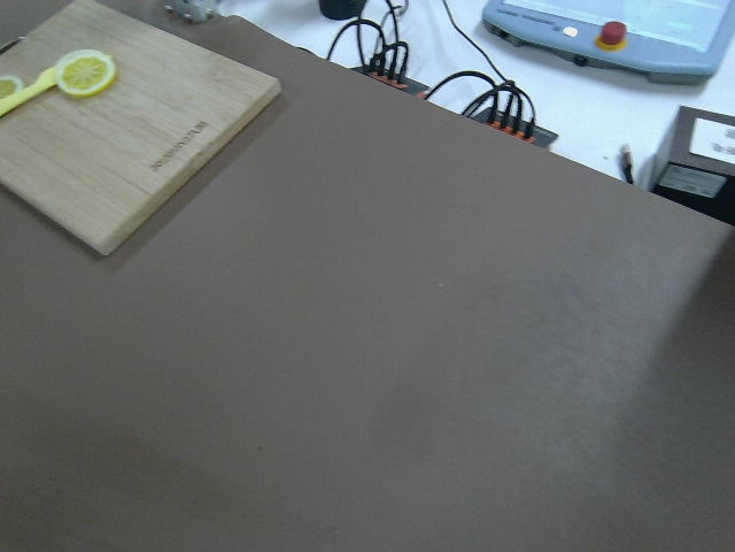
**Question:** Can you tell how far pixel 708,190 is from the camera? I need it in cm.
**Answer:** 51.0 cm.

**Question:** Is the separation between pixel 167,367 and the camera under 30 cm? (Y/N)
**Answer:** N.

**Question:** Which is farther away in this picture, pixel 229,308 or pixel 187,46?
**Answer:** Pixel 187,46.

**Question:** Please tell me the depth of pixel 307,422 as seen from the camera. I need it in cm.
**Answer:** 37.1 cm.

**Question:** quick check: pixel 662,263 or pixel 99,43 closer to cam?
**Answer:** Pixel 662,263.

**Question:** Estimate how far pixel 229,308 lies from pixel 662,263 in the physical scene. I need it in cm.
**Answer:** 33.9 cm.

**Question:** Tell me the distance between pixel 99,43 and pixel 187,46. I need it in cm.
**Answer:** 10.9 cm.

